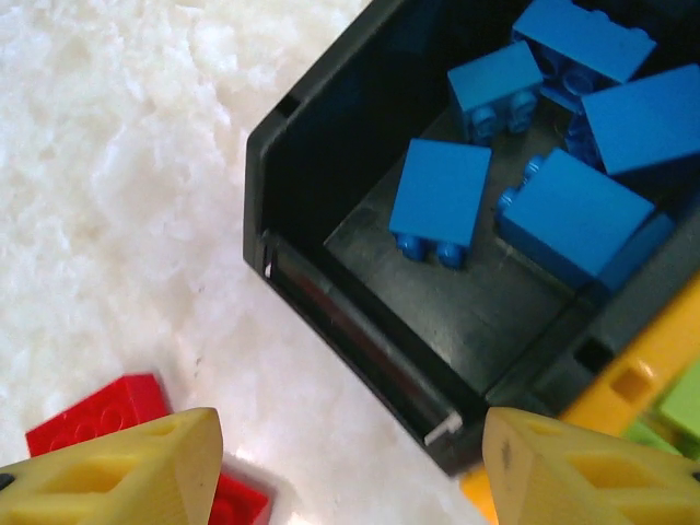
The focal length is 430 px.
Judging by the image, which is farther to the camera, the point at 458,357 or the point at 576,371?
the point at 458,357

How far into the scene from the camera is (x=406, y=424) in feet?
0.50

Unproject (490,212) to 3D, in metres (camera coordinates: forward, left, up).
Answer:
(0.189, -0.062, 0.024)

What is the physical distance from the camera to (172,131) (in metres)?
0.25

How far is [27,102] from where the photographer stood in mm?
288

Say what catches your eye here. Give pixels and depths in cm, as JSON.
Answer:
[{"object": "lime green lego", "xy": [680, 405], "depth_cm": 13.0}]

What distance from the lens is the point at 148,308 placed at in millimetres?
231

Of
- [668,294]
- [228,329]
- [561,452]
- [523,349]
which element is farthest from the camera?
[228,329]

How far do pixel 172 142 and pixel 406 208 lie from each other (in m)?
0.16

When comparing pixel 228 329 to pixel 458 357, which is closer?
pixel 458 357

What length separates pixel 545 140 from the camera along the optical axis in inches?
7.42

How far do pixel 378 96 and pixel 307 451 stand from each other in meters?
0.15

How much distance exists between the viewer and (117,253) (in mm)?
243

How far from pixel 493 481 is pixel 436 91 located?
15.3 cm

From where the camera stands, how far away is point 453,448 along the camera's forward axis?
0.443 ft

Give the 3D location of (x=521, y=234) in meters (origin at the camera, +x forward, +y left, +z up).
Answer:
(0.161, -0.064, 0.012)

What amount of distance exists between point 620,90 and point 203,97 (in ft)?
0.68

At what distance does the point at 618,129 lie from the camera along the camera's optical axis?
0.15 meters
